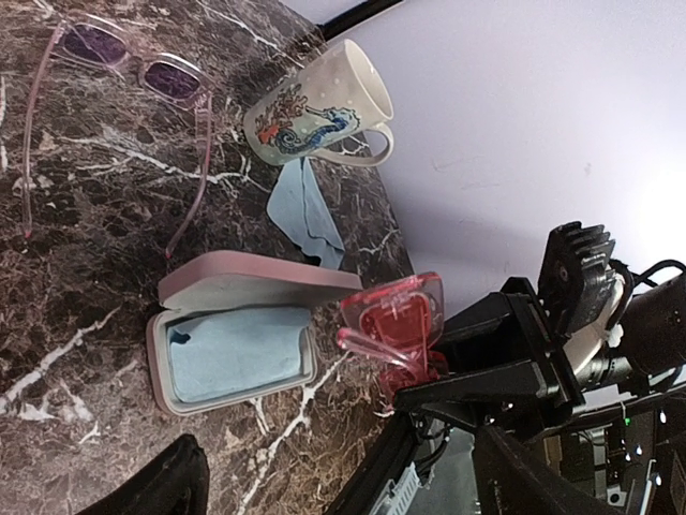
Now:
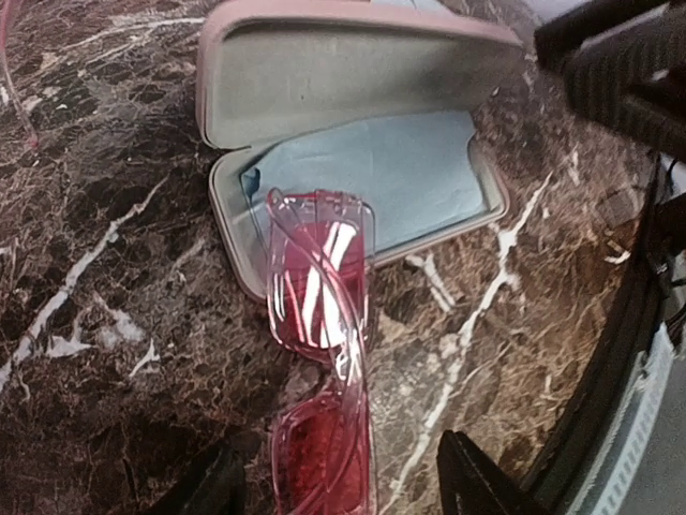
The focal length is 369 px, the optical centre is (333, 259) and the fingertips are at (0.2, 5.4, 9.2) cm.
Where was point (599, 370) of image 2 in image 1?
[356, 486]
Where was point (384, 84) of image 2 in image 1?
[271, 294]
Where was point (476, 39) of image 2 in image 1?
[326, 286]
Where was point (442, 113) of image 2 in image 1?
[294, 309]
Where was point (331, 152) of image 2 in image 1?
[226, 328]
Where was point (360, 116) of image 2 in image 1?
[249, 304]
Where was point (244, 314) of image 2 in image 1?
[153, 416]
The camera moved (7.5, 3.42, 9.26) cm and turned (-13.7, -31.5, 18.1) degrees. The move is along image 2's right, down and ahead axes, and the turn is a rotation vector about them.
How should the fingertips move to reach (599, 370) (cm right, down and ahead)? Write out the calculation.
Same point in image 1: (356, 486)
Lens distortion: too large to triangulate
Depth ≈ 21.5 cm
Right of the camera ≈ 19.7 cm
Down from the camera ≈ 8.2 cm
Offset = (right, down, depth) - fingertips = (19.7, 8.2, 21.5) - (0.2, 5.4, 9.2) = (19.5, 2.8, 12.3) cm
Between the fingers? no
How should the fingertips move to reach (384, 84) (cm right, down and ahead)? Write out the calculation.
Same point in image 1: (271, 294)
Lens distortion: too large to triangulate
Depth ≈ 15.2 cm
Right of the camera ≈ 2.3 cm
Down from the camera ≈ -7.8 cm
Offset = (right, down, depth) - fingertips = (2.3, -7.8, 15.2) - (0.2, 5.4, 9.2) = (2.1, -13.2, 6.0) cm
Between the fingers? no
